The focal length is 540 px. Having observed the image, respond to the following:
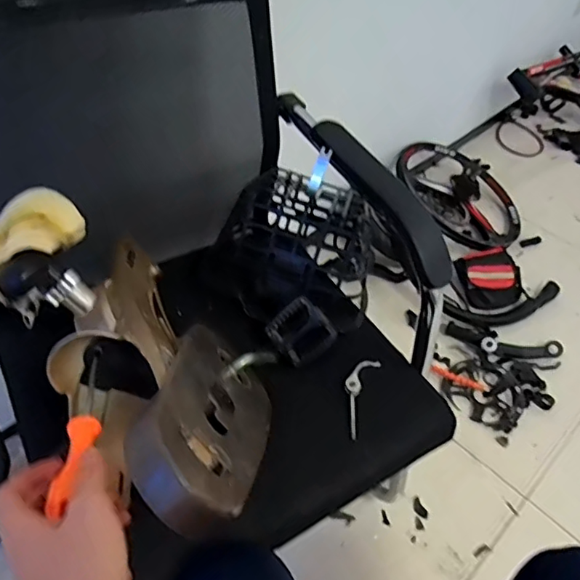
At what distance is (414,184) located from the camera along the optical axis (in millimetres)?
1537

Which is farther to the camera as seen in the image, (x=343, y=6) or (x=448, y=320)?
(x=343, y=6)

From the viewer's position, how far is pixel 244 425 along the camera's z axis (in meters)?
0.513

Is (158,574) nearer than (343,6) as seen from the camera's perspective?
Yes

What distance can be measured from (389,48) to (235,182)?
52.16 inches

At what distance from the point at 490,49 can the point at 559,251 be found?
2.452 feet

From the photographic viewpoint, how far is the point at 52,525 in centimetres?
33.4

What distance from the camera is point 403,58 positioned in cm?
202.6

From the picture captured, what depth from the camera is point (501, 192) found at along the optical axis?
5.579ft

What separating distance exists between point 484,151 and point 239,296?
4.582 ft

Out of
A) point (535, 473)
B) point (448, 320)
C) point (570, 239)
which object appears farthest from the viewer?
point (570, 239)

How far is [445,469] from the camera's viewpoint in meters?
1.113

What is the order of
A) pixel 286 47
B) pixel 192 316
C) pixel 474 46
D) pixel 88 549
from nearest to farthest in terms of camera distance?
1. pixel 88 549
2. pixel 192 316
3. pixel 474 46
4. pixel 286 47

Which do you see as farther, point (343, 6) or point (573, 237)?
point (343, 6)

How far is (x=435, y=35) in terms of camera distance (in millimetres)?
1911

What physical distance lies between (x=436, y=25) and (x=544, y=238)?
0.853 m

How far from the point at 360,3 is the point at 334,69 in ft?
0.902

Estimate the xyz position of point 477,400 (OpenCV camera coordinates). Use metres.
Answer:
(0.427, 0.250, 1.235)

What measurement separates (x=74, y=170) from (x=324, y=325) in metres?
0.455

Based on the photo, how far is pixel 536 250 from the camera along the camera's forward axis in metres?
1.586

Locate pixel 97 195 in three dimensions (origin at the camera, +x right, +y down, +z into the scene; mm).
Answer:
(-307, -150, 864)

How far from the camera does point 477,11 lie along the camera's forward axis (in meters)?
1.813

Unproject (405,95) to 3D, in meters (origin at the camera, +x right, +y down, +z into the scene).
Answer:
(0.455, -0.768, 2.146)
